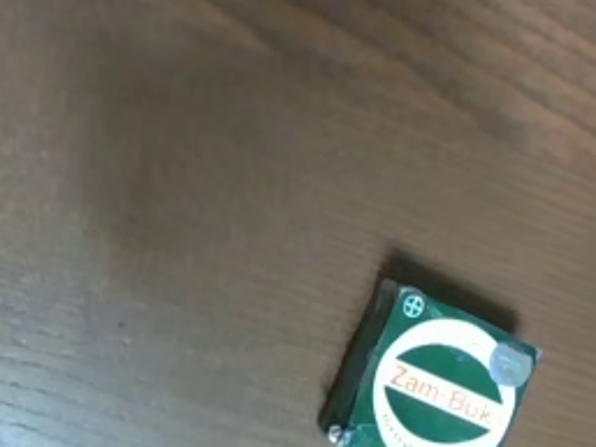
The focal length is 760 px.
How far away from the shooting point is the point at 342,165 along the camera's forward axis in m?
0.287

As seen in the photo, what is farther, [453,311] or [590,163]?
[590,163]

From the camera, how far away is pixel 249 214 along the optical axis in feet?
0.908

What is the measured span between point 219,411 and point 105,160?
0.318 feet

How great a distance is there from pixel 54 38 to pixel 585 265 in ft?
0.734

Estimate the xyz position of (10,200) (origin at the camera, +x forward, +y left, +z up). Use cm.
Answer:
(25.7, 9.6, 0.7)

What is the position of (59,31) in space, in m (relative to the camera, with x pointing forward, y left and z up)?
(0.264, 0.081, 0.065)

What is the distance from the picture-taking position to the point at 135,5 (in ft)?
0.891

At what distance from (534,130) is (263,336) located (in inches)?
5.50

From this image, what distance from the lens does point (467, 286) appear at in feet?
0.974

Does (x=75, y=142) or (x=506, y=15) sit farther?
(x=506, y=15)

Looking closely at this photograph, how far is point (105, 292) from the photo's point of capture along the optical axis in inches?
10.33

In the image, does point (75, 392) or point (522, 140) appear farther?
point (522, 140)

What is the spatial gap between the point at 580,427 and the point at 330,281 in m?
0.126

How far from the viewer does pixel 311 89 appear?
11.24 inches

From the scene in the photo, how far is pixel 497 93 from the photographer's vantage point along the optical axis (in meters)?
0.305

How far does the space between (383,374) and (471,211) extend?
0.263 feet

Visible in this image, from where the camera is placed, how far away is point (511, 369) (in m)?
0.271

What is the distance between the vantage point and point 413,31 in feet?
0.976

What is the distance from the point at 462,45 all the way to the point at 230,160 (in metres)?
0.105

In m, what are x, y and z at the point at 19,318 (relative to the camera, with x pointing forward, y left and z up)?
(0.255, 0.093, -0.032)
